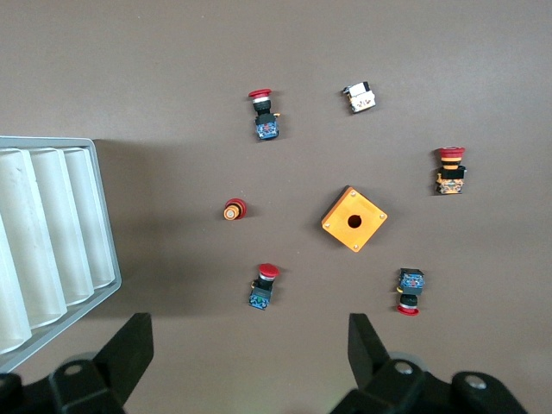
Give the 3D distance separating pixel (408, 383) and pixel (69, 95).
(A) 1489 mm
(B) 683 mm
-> B
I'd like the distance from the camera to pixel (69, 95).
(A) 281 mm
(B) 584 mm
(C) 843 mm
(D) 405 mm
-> B
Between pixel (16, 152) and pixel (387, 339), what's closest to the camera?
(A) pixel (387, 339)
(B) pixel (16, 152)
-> B
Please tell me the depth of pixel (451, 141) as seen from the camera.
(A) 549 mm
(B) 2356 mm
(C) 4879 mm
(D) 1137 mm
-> A
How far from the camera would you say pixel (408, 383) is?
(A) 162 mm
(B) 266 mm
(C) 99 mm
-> C
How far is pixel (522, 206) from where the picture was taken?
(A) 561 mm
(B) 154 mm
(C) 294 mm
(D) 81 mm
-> A
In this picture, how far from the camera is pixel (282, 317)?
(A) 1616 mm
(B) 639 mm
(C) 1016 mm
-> B
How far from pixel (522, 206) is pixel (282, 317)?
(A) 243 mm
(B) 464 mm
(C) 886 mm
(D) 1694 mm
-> B
